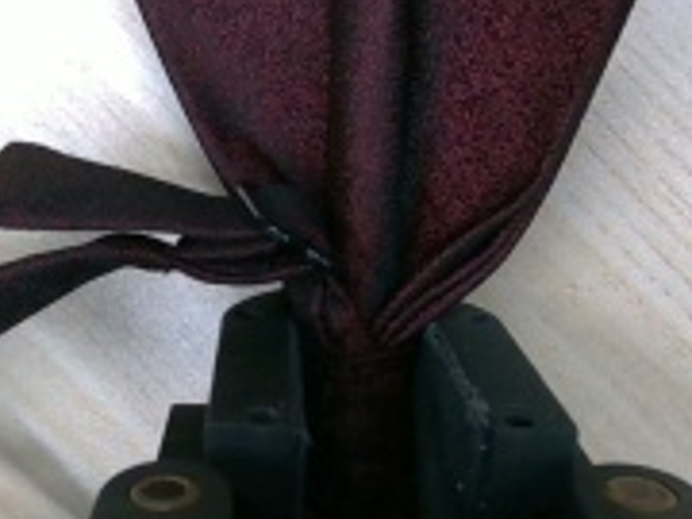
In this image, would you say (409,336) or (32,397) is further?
(32,397)

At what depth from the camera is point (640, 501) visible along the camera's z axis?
2.83 inches

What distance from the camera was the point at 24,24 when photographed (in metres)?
0.11

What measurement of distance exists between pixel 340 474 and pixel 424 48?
0.05 metres

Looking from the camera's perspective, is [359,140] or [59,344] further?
[59,344]

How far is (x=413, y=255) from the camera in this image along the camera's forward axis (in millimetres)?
91

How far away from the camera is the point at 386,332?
91 millimetres

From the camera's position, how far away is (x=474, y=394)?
78 mm

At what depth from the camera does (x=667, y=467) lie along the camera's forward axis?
11.9cm

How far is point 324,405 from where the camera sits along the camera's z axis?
9.4 cm

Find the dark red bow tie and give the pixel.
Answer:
[390, 63]

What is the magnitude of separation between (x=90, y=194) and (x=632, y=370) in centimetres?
7.6

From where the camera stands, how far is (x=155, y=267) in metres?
0.09

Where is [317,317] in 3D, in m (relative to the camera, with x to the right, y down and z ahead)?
(-0.003, 0.006, 0.093)

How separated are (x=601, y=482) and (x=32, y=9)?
92 millimetres

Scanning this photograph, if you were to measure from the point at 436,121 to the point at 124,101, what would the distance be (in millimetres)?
46

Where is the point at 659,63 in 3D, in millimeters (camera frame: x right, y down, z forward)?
(39, -25, 110)
